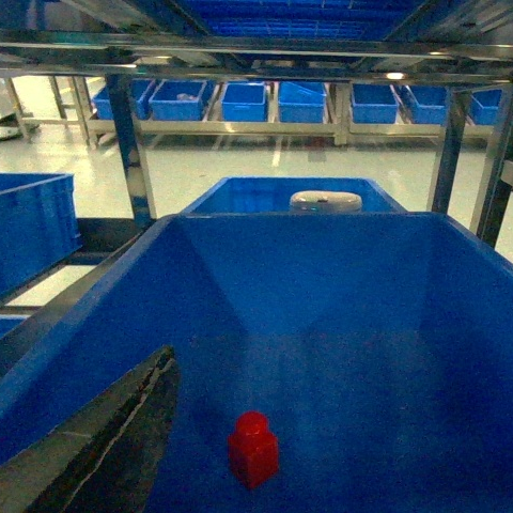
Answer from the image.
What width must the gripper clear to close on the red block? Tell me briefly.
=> About 4.5 centimetres, judging by the image.
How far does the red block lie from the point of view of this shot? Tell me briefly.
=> Roughly 34.1 centimetres from the viewpoint.
